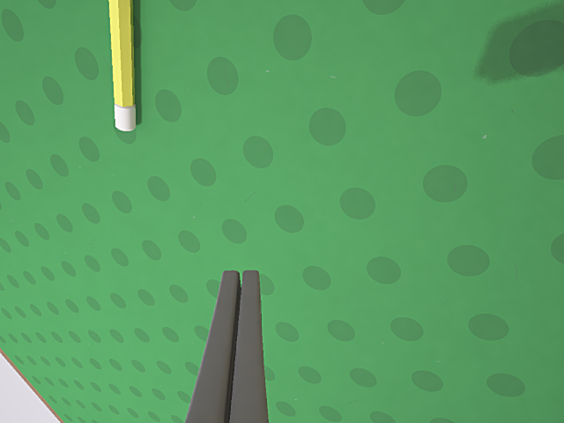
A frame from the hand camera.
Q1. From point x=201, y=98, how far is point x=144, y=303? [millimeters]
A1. 193 millimeters

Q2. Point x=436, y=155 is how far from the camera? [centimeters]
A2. 14.9 centimeters

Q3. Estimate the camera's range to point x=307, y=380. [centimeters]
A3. 25.7 centimeters

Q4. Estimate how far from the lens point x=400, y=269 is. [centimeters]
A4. 18.2 centimeters

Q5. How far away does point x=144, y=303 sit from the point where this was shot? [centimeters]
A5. 29.9 centimeters

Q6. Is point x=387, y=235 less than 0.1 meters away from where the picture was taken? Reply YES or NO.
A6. NO

